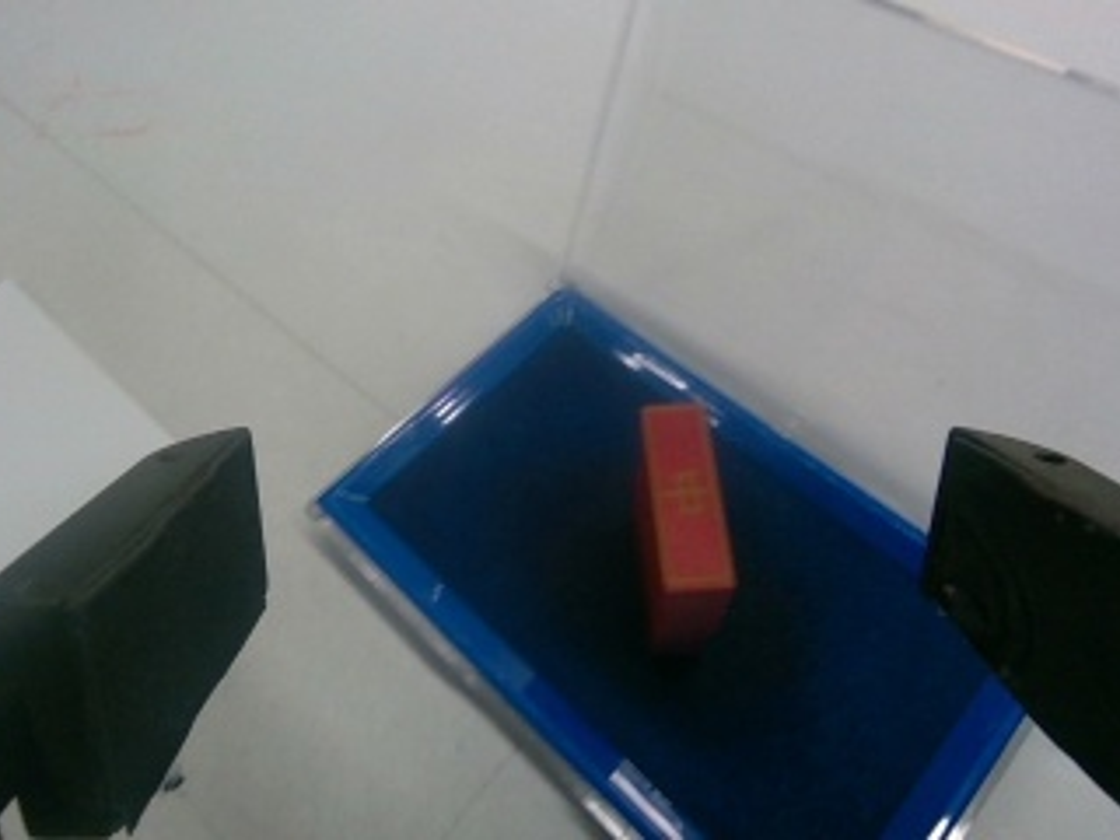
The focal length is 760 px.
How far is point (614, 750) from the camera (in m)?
0.139
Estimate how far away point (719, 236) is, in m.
0.220
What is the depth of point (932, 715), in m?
0.138
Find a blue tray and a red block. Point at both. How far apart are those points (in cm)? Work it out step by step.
Blue tray: pixel (831, 726), depth ≈ 13.8 cm
Red block: pixel (680, 509), depth ≈ 12.0 cm
Offset in the image plane ≈ 5.3 cm
Depth offset = 13.8 − 12.0 = 1.8 cm
Total distance = √(offset in the image plane² + depth offset²) = √(5.3² + 1.8²) = 5.6 cm
